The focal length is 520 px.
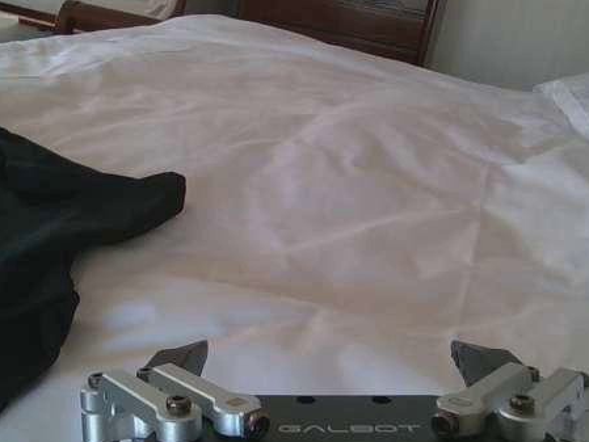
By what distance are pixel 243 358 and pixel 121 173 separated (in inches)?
11.89

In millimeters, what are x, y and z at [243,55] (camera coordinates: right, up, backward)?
(-108, 351, -1101)

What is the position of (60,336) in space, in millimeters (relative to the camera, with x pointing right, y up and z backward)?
(-137, -68, -302)

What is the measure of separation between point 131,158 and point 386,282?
12.33 inches

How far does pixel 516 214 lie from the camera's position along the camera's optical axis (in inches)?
22.56

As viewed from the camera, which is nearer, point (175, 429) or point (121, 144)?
point (175, 429)

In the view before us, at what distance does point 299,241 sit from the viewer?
0.47 meters

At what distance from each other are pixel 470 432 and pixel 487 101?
1.11m

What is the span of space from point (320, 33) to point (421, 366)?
2.90 m

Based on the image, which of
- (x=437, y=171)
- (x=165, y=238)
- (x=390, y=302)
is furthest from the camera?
(x=437, y=171)

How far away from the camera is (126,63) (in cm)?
89.2

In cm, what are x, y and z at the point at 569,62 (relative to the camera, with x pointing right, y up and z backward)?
(163.2, 94.1, -300.3)

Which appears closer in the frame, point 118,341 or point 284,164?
point 118,341

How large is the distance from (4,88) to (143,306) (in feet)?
1.59

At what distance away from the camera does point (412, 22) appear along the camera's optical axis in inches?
109.97

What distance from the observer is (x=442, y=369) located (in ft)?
1.09

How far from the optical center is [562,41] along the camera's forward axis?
9.769ft

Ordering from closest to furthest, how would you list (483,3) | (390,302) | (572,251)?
(390,302), (572,251), (483,3)

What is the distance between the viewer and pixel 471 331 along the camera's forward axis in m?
0.39

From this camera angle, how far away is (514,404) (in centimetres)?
12.9

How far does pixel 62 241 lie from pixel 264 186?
0.23m

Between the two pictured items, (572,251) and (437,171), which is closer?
(572,251)

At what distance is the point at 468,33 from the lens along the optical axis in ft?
10.29
